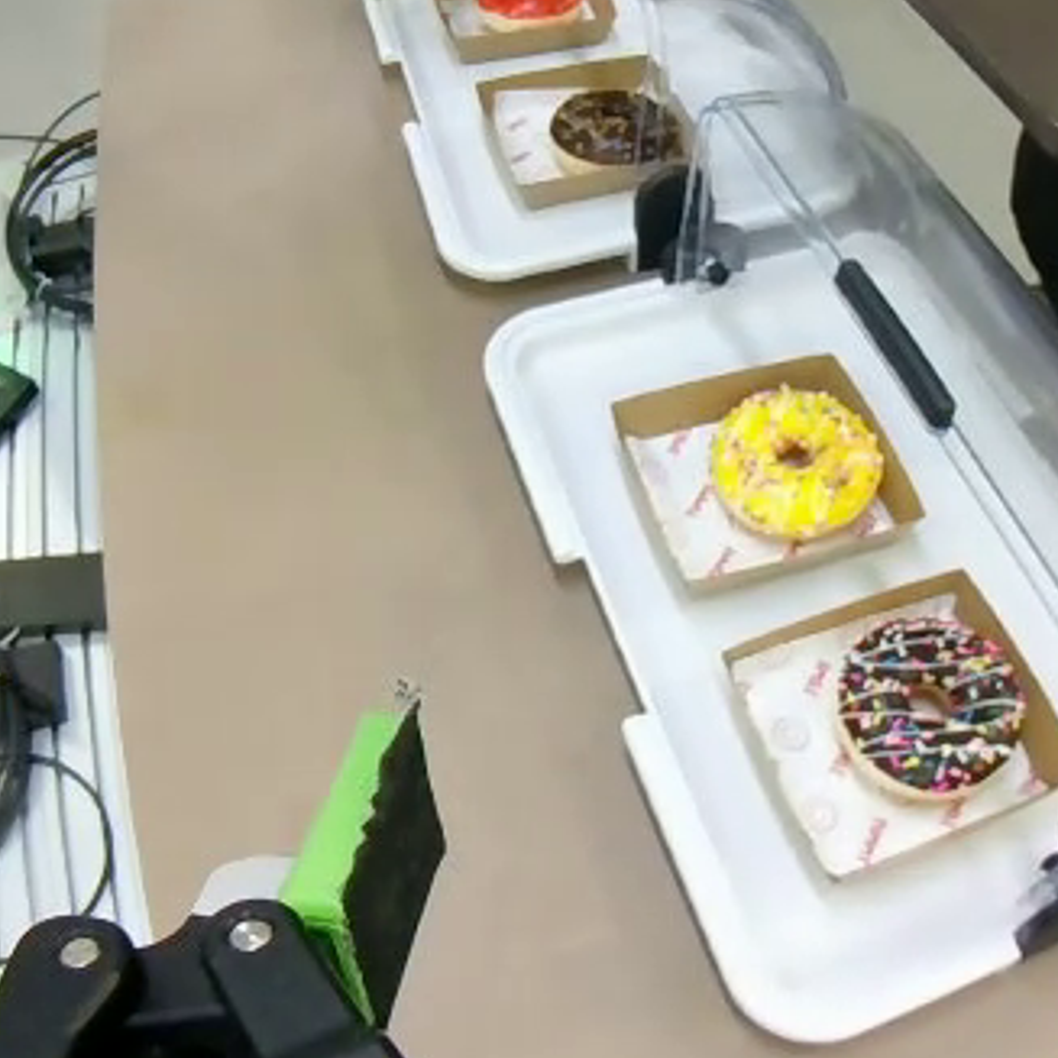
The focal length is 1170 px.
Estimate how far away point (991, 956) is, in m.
0.48
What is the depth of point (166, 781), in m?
0.54
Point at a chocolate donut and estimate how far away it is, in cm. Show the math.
Pixel: (926, 690)
Opposite edges: (839, 710), (1024, 710)
Span in the image = 1024 - 839 = 185 px
True span ≈ 9.1 cm
Depth = focal length · true span / span in the image = 1170 · 9.1 / 185 = 57.6 cm
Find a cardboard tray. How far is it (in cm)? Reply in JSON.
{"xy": [687, 406], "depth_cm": 68.1}
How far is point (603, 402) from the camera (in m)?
0.69
